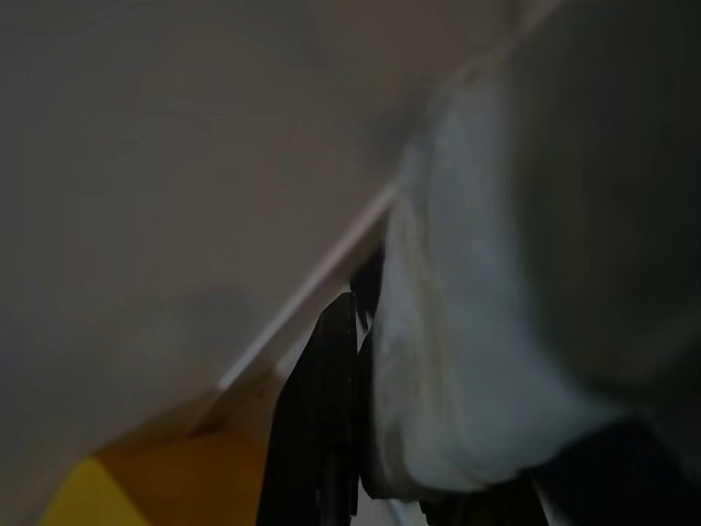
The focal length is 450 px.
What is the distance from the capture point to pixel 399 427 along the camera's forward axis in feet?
0.226

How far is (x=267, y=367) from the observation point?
2.579 feet

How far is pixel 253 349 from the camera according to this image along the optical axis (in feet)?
2.362

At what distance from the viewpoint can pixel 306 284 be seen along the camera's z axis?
2.246ft

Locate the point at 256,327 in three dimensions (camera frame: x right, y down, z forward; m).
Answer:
(-0.153, 0.103, 0.689)

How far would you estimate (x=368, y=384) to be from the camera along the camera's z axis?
0.072 metres

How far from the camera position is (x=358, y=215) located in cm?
65.4

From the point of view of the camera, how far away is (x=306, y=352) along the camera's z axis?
79 millimetres

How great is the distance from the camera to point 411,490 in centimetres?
7.1

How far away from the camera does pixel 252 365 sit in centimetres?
75.1
